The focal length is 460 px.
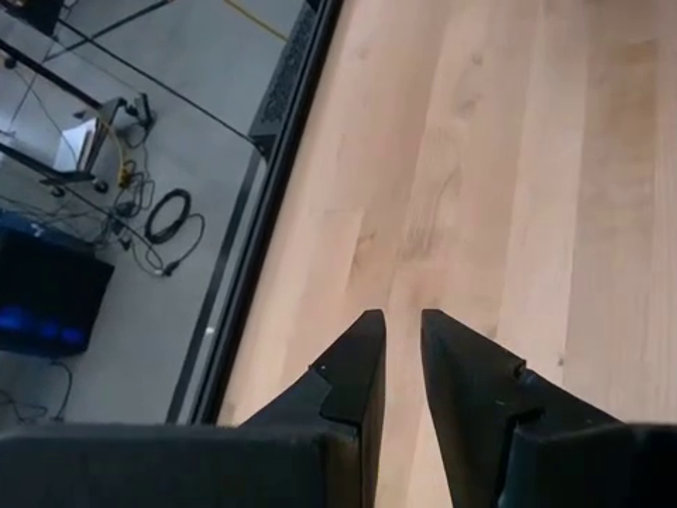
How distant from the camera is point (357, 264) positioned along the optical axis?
0.420 meters

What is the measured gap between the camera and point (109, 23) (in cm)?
382.7

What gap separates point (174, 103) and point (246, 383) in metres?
2.573

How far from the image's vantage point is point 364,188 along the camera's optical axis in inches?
17.70

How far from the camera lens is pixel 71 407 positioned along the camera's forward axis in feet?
6.908

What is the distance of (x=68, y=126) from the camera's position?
9.754 ft

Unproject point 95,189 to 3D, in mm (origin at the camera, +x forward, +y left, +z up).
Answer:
(2768, 1436, 380)

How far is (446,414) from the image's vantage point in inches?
3.49

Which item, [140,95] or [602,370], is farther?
[140,95]

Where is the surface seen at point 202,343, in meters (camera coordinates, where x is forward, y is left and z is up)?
(1.771, 0.518, -0.343)

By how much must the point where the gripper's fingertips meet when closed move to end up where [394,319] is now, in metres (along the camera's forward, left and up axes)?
(0.268, -0.031, -0.034)

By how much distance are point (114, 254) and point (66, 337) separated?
0.461 meters

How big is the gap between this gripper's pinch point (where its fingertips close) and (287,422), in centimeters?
5.4

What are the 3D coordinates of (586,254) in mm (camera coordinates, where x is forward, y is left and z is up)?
(309, -173, 0)

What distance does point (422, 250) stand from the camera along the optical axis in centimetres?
38.6

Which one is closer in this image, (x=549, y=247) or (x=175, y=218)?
(x=549, y=247)

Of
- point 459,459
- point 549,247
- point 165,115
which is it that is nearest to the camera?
point 459,459

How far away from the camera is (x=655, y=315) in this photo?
10.73 inches

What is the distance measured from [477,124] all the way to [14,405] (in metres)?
2.793

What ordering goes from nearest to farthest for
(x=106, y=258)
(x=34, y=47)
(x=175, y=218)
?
(x=175, y=218)
(x=106, y=258)
(x=34, y=47)

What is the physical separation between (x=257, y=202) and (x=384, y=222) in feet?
0.525

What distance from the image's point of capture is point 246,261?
48.5 cm

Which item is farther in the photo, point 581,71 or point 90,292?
point 90,292

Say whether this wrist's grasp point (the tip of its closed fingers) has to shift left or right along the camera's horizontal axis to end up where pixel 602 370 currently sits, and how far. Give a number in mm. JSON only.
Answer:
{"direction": "right", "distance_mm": 151}

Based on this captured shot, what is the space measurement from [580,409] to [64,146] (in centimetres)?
331.7

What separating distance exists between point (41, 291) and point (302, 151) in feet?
6.746

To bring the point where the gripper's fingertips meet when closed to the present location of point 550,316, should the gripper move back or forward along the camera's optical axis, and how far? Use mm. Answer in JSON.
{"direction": "forward", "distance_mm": 199}
